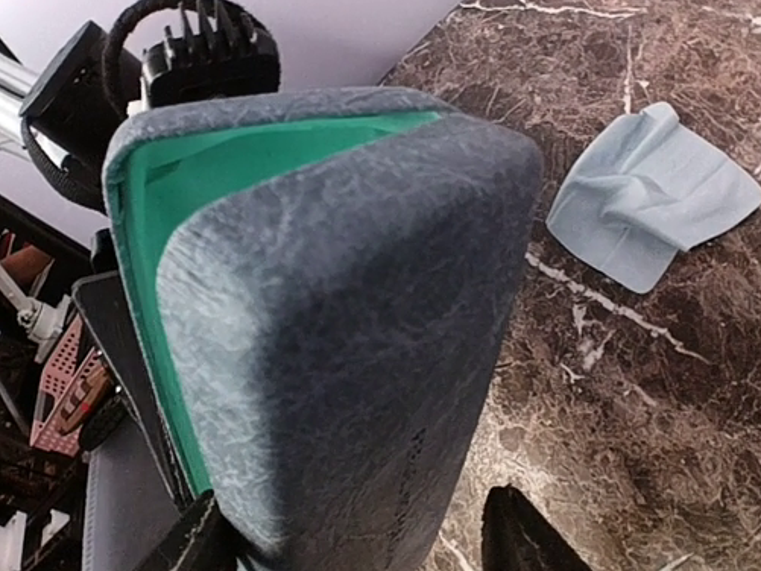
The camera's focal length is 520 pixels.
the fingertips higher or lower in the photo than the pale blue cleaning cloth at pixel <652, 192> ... lower
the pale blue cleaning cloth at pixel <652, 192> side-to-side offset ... right: 17.6 cm
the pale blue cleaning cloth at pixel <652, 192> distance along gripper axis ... 20.7 cm
